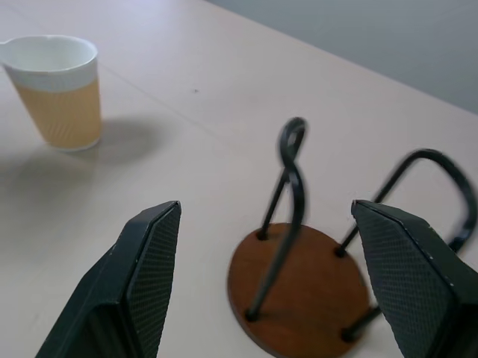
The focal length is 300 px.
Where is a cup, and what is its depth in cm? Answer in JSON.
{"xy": [69, 101], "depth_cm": 25.0}
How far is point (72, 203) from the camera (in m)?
0.246
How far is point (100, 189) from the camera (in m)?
0.262
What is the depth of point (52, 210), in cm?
23.7
